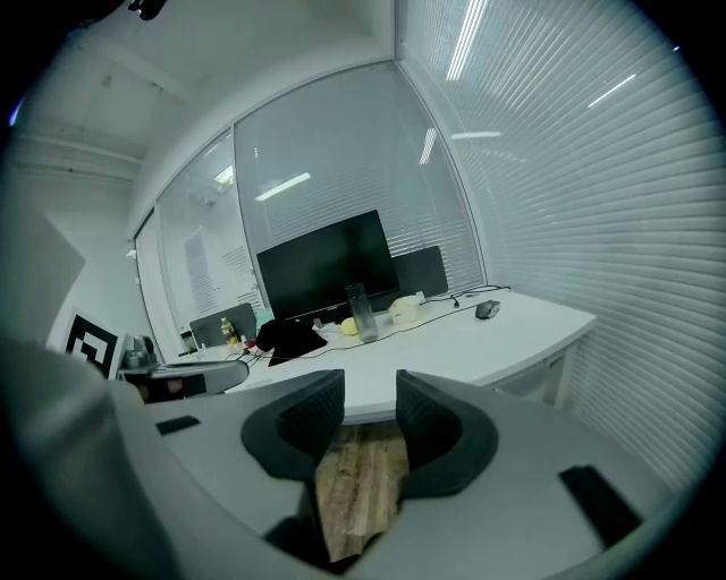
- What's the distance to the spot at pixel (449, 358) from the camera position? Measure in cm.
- around 34.4 centimetres
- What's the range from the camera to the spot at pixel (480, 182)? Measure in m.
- around 0.618 metres
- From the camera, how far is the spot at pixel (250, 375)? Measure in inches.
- around 19.9 inches
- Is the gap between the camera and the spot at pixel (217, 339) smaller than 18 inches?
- no
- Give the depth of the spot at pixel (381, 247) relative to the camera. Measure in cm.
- around 69.7 centimetres
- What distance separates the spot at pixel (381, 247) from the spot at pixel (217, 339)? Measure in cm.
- around 131.9 centimetres
